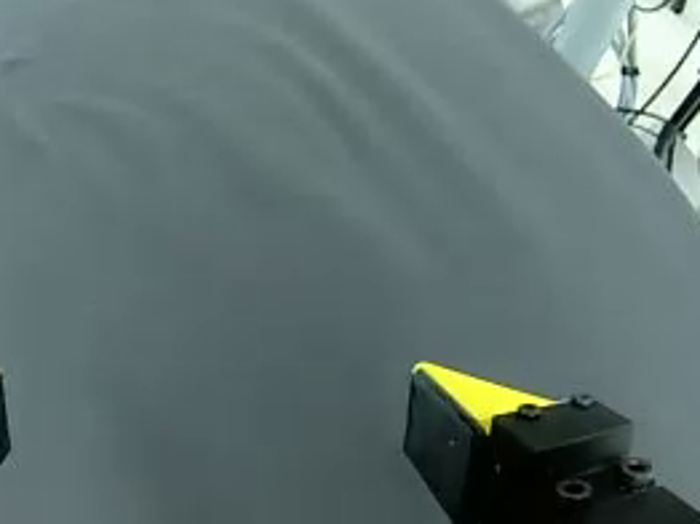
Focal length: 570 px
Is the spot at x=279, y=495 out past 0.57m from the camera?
no
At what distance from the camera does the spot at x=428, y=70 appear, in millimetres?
about 362mm
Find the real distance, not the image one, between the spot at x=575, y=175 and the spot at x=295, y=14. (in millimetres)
about 222mm
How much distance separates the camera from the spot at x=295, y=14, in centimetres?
about 36.8cm
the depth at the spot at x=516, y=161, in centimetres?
about 34.2cm
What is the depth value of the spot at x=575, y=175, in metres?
about 0.346m
